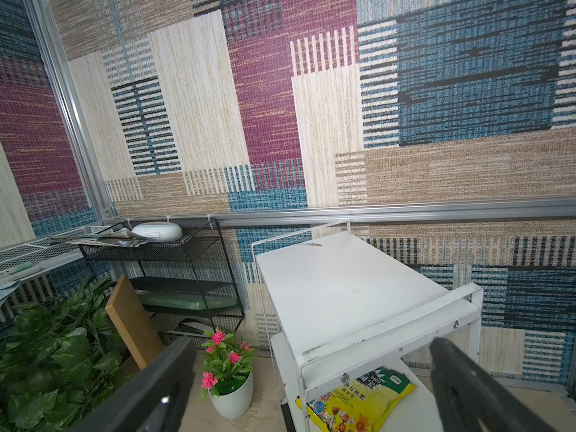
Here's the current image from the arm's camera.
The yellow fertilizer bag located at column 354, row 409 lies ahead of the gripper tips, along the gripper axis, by 12.9 cm.
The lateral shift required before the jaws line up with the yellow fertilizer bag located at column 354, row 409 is 5.6 cm right.
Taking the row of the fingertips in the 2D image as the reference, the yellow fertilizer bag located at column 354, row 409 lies below it.
